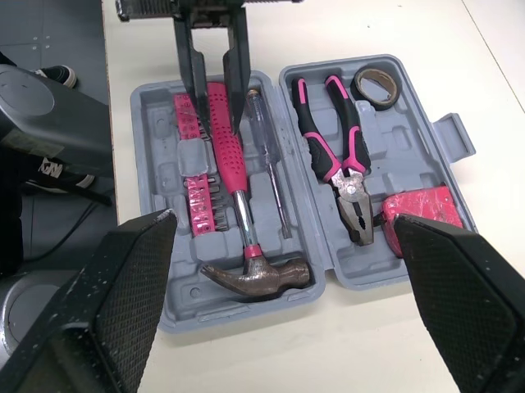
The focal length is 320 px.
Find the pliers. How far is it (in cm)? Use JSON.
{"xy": [354, 204], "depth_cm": 25.1}
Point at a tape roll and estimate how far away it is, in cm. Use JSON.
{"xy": [369, 73], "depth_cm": 29.8}
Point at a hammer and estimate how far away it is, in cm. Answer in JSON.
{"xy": [261, 278], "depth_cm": 22.5}
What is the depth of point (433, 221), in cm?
8.5
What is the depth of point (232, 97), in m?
0.199
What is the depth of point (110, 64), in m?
0.302
